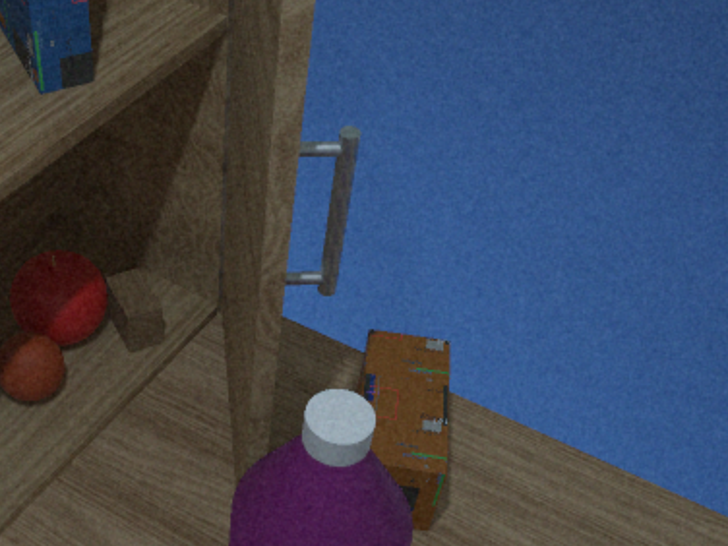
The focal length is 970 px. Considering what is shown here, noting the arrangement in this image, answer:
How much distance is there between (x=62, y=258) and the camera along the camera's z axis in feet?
2.57

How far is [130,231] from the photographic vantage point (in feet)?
2.86

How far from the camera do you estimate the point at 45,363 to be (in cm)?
73.5

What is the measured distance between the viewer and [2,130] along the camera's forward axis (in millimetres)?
558

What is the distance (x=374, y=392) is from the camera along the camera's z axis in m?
0.74

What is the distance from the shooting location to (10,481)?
70.6 centimetres

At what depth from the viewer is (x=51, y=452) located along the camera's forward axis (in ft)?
2.40

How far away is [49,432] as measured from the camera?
29.31 inches

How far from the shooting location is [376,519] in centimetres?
44.2
